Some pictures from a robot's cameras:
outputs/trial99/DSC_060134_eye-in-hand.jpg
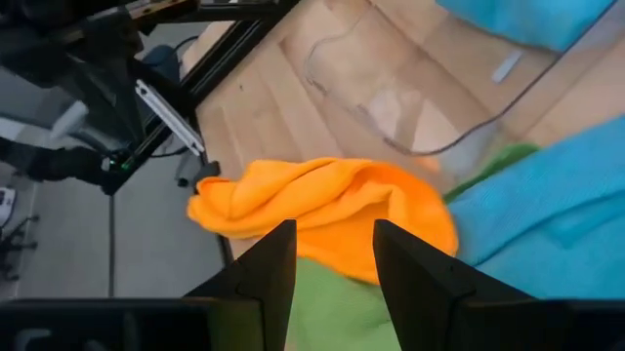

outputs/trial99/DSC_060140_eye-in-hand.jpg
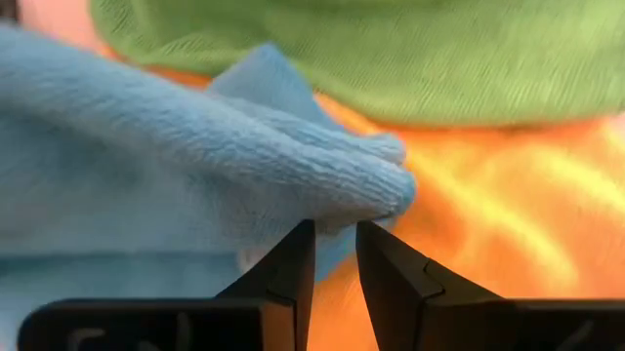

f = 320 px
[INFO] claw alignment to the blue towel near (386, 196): Right: 13 mm; up: 16 mm
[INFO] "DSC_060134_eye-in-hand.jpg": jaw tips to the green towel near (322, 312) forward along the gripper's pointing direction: 106 mm
